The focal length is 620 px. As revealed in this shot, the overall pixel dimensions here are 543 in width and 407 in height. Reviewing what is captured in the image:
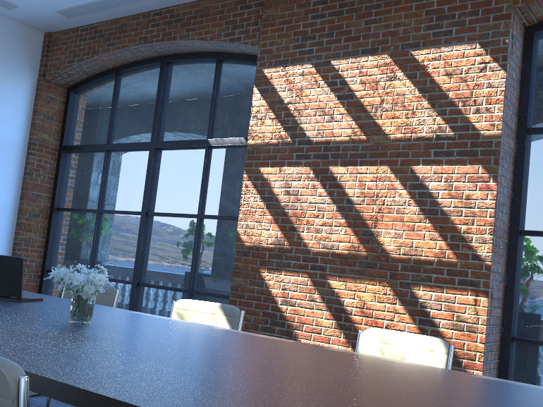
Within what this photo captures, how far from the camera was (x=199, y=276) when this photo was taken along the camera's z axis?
22.4ft

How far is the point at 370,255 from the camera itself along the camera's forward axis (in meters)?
5.12

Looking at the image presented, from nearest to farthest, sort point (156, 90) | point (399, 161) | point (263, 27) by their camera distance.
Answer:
point (399, 161)
point (263, 27)
point (156, 90)

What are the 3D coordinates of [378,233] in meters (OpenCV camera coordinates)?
(0.88, 0.24, 5.11)

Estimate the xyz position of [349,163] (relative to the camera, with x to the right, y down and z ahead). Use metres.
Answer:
(0.67, -0.35, 5.38)

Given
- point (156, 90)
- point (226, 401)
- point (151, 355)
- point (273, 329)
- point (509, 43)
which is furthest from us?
point (156, 90)

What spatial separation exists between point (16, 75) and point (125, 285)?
3.11 m

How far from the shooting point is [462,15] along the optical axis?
4974 millimetres

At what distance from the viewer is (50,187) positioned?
8.45 metres

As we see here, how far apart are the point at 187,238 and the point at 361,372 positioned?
4.71 m

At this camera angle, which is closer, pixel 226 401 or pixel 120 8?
pixel 226 401

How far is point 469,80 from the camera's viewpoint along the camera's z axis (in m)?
4.86

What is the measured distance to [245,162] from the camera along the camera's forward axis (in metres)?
6.69

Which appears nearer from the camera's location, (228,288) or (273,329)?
(273,329)

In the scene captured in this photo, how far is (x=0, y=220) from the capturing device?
7999 mm

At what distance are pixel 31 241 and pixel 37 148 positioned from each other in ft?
4.02

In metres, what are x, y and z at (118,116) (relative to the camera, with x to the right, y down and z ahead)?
(-1.95, -1.11, 8.05)

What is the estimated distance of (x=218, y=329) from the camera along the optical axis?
3601mm

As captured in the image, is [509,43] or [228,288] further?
[228,288]

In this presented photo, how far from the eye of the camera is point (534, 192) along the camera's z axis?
4.90 meters

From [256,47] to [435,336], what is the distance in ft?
11.0

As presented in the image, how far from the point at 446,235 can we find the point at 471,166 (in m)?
0.55

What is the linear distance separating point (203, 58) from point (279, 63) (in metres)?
1.49
